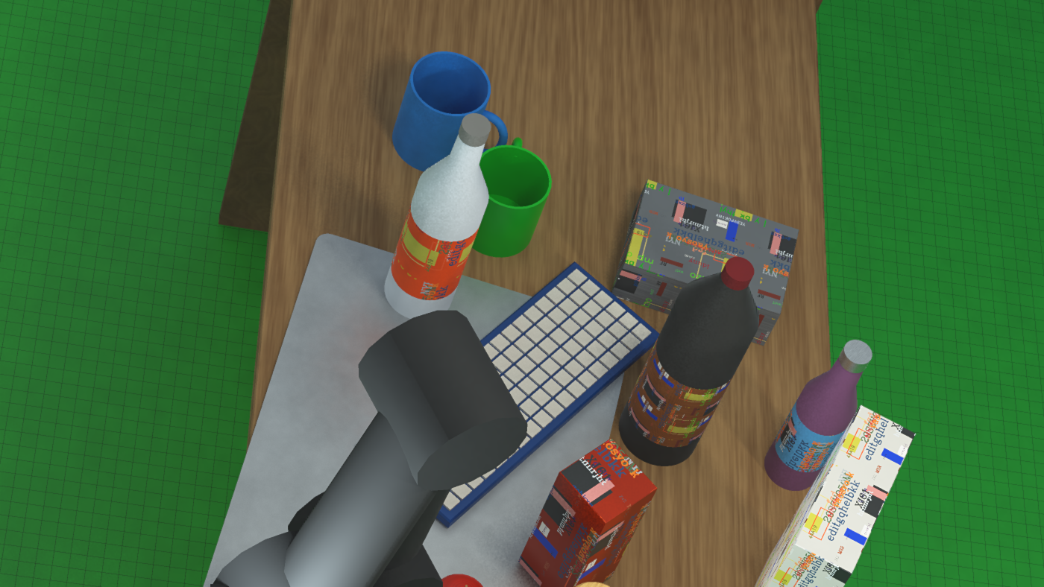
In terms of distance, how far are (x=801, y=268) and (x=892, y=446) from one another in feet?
1.756

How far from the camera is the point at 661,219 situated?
10.343 feet

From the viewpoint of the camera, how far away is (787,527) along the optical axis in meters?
2.934

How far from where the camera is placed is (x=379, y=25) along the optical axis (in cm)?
330.6

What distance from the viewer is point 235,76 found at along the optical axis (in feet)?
13.325

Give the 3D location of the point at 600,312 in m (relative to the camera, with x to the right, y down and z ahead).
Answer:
(0.087, 0.021, 3.121)

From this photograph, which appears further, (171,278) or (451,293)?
(171,278)

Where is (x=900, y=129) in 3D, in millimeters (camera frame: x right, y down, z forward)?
(573, -249, 4293)

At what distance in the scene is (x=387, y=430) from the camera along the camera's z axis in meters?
2.442

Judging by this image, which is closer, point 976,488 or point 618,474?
point 618,474

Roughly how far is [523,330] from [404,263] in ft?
0.524

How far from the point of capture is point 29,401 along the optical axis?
3.680 meters

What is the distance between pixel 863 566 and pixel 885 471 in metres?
1.132

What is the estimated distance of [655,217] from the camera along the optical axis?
3152 mm

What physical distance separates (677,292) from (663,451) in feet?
0.661

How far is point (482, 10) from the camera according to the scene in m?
3.355

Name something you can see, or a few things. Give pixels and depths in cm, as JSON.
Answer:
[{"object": "box", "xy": [699, 247], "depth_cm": 314.2}]

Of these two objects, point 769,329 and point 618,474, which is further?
point 769,329
